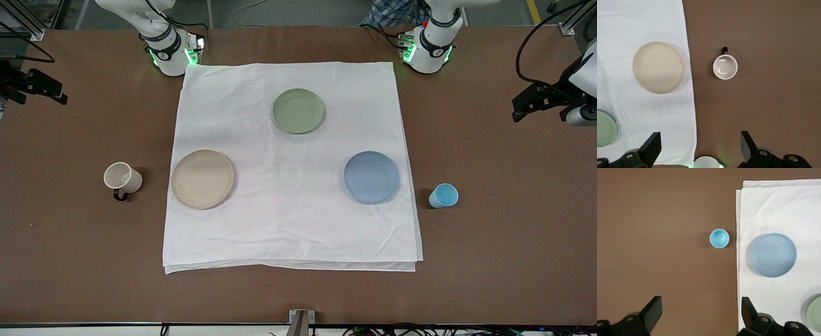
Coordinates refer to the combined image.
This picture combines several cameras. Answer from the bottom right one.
In this image, is the blue plate at (774,255) narrower than 28 cm? Write 1 for yes and 0 for no.

1

